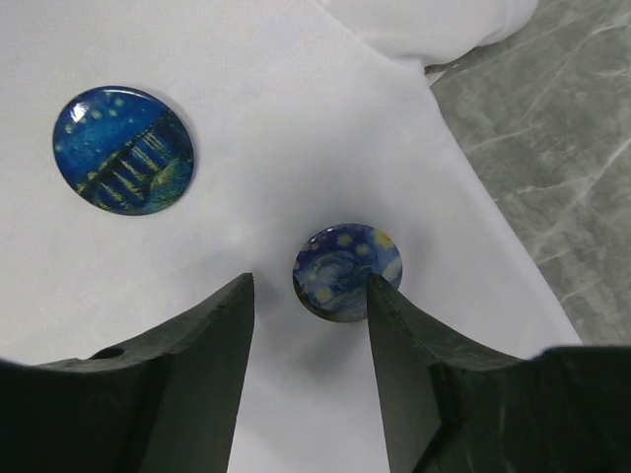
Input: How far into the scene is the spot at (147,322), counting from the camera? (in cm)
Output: Close to 15.3 cm.
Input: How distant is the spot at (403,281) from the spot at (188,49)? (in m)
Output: Looks like 0.118 m.
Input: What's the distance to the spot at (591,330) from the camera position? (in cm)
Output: Around 18.7 cm.
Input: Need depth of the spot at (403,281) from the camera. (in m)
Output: I'd estimate 0.164 m.
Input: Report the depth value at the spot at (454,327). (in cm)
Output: Somewhere near 17.5 cm.
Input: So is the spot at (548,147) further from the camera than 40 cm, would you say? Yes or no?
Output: no
